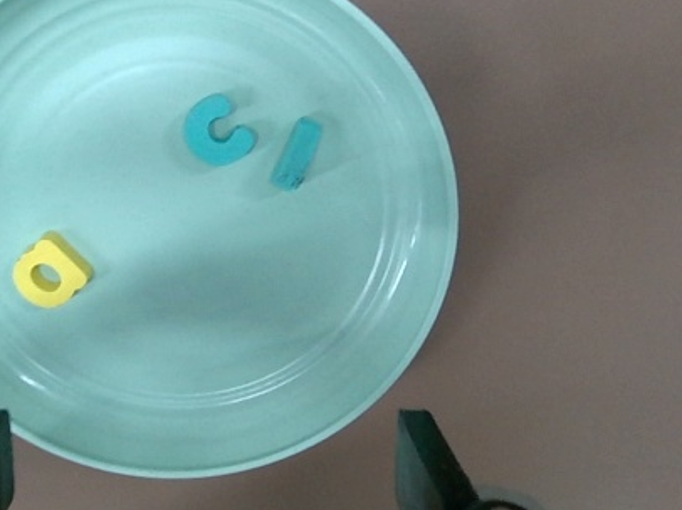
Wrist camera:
Moving straight along its axis, the tool tip reaches the level of the green plate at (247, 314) after 94 mm.
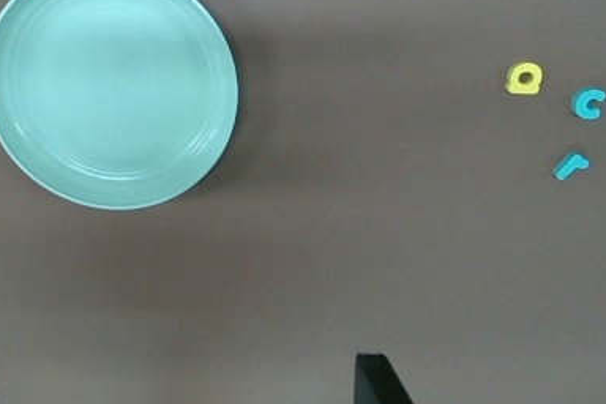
Moving straight along its axis, the tool tip reaches the level of the green plate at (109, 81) after 334 mm.
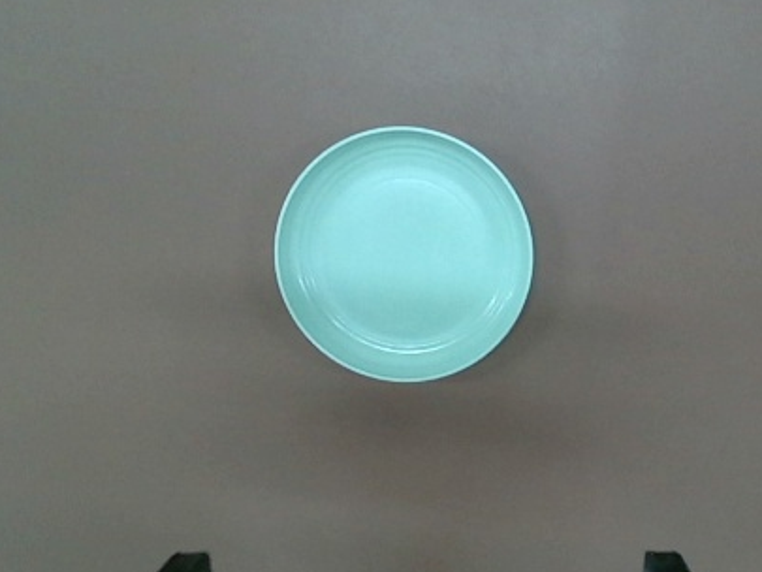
Moving straight along its axis, the tool tip reaches the level of the green plate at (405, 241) after 421 mm.
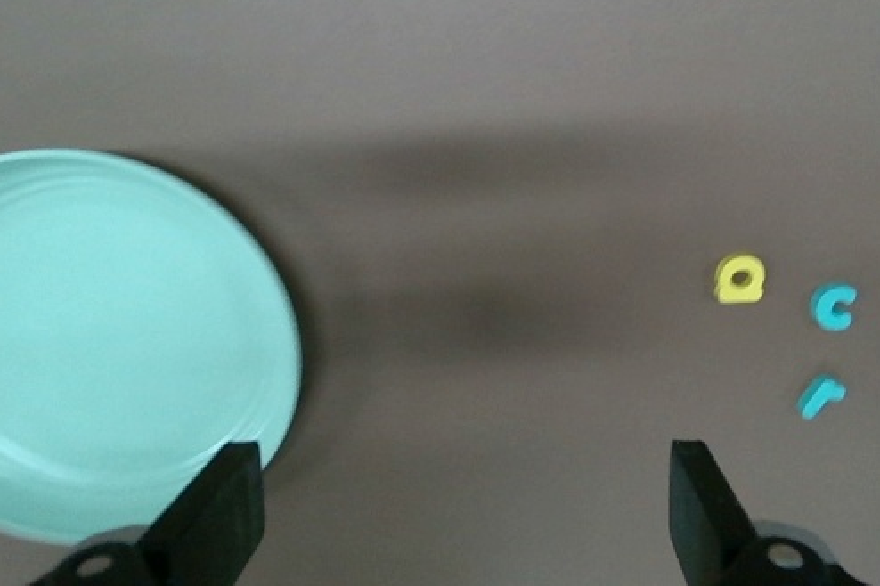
Moving straight along its axis, the tool tip reaches the level of the green plate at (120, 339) after 177 mm.
